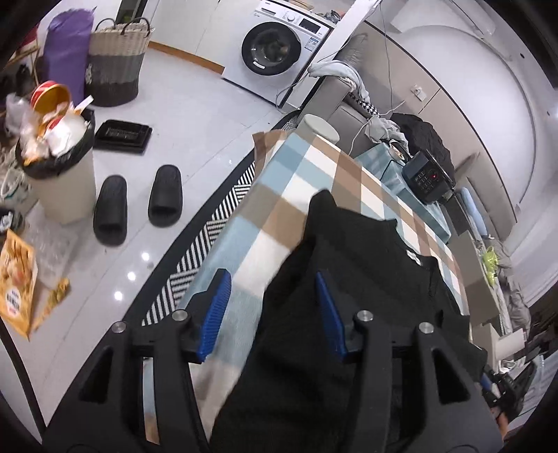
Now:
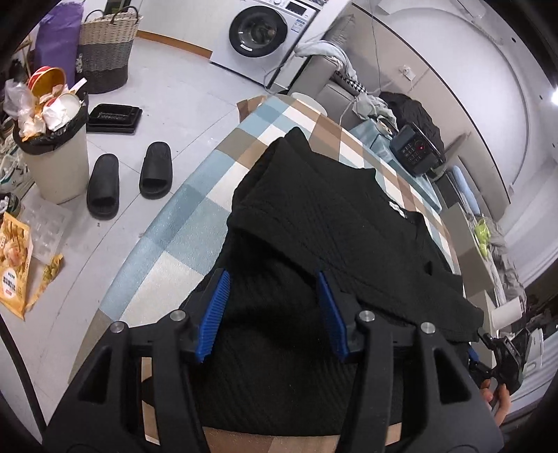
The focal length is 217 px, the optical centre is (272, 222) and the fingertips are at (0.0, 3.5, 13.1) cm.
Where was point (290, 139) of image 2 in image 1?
[319, 203]
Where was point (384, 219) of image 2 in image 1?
[402, 272]
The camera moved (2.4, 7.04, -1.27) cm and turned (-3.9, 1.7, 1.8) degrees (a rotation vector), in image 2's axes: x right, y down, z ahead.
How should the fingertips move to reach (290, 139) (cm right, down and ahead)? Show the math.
Match in image 1: (319, 203)
Lens distortion: too large to triangulate
Depth by eye ≈ 28.4 cm
Right of the camera ≈ 2.4 cm
Down from the camera ≈ -11.6 cm
From the fingertips = (right, down, depth) − fingertips = (2.4, -11.6, 28.4) − (0.0, 3.5, 13.1) = (2.4, -15.1, 15.3) cm
Between the fingers? no
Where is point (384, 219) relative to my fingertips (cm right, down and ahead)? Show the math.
Match in image 1: (402, 272)
Lens distortion: too large to triangulate
Depth by eye ≈ 30.4 cm
Right of the camera ≈ 17.4 cm
Down from the camera ≈ -0.6 cm
From the fingertips = (right, down, depth) − fingertips = (17.4, -0.6, 30.4) − (0.0, 3.5, 13.1) = (17.4, -4.1, 17.3) cm
Between the fingers? no
